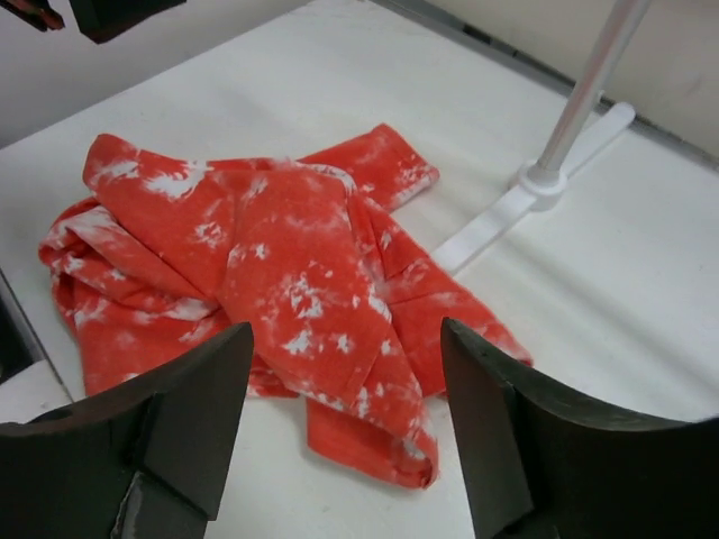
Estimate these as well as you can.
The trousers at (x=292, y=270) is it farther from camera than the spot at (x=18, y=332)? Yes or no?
no

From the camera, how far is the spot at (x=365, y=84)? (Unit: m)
approx. 0.648 metres

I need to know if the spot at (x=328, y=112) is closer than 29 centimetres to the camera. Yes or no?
no

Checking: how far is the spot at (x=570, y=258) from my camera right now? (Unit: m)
approx. 0.470 metres

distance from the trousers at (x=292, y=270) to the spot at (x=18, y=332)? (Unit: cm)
approx. 30.4 centimetres

